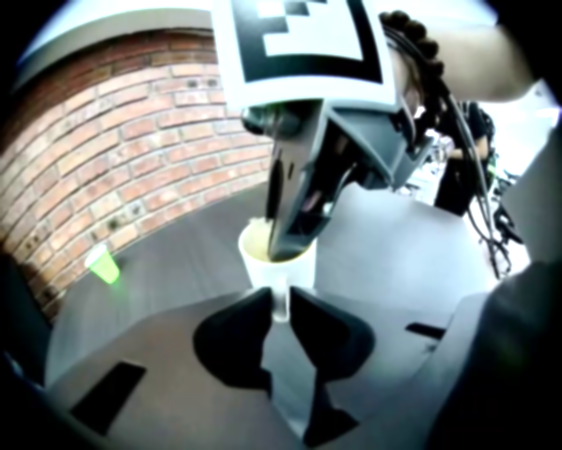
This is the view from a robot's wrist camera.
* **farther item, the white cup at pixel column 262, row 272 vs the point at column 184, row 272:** the point at column 184, row 272
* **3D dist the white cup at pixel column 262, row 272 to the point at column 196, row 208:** 18.8 inches
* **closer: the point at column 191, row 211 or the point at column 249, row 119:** the point at column 249, row 119
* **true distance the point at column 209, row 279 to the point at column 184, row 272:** 2.6 inches
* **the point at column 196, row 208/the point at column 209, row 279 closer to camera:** the point at column 209, row 279
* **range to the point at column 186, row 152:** 14.5 inches
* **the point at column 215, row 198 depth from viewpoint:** 19.7 inches
